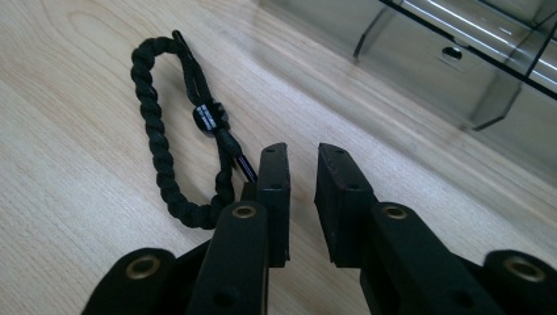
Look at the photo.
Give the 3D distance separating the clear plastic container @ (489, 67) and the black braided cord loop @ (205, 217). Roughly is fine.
15 centimetres
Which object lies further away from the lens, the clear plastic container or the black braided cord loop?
The clear plastic container, by depth.
